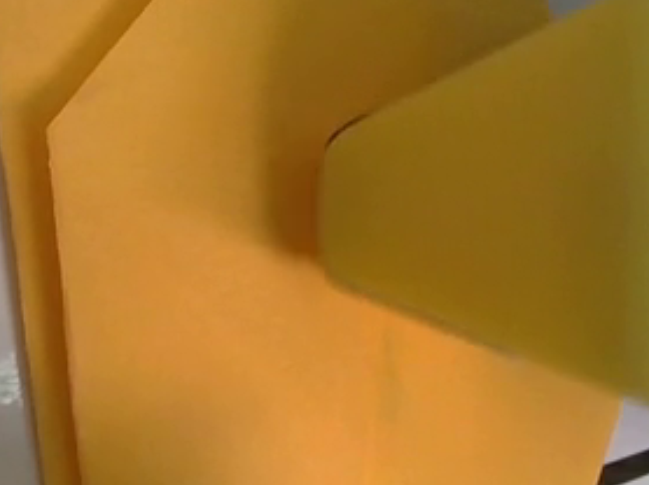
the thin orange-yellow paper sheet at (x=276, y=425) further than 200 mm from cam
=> no
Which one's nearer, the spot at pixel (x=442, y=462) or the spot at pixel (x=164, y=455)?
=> Going with the spot at pixel (x=164, y=455).
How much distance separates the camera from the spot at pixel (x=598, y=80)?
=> It's roughly 75 mm from the lens.
